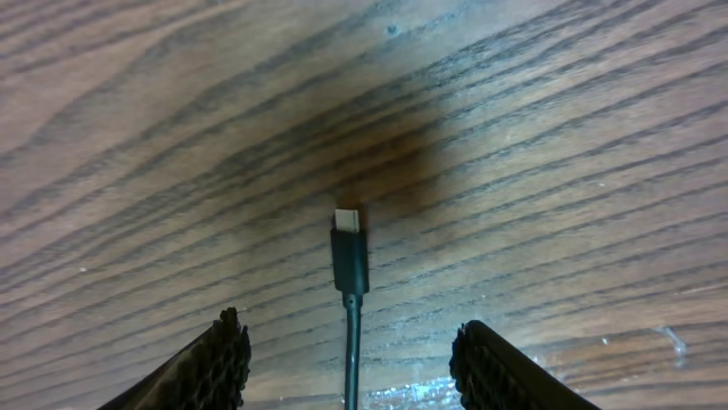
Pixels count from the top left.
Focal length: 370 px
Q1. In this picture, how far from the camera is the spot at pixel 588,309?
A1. approximately 0.121m

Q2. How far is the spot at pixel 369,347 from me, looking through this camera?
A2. approximately 0.130m

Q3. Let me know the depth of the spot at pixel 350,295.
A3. approximately 0.123m

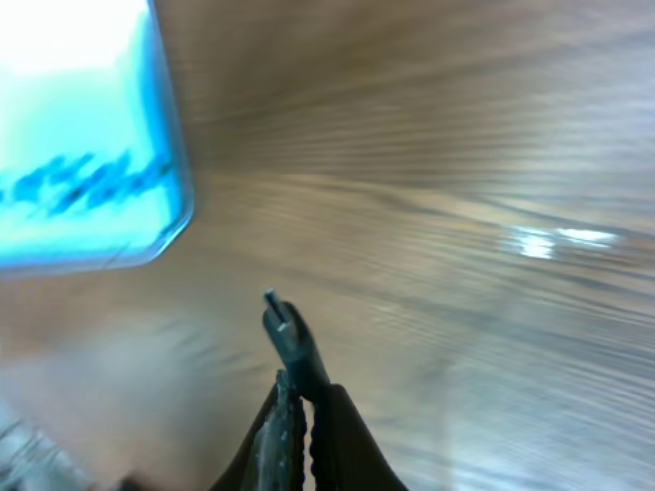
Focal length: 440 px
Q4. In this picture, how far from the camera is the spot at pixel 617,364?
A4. approximately 0.237m

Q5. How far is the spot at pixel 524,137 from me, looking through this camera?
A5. approximately 0.252m

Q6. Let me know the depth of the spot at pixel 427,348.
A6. approximately 0.295m

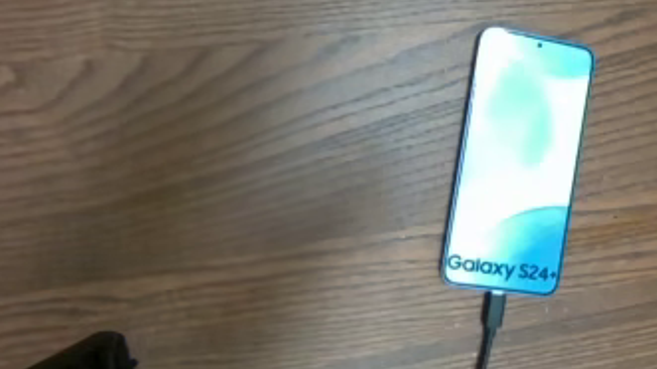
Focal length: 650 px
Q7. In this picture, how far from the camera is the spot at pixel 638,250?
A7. approximately 0.398m

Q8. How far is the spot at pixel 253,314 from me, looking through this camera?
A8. approximately 0.392m

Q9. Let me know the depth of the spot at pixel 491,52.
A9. approximately 0.376m

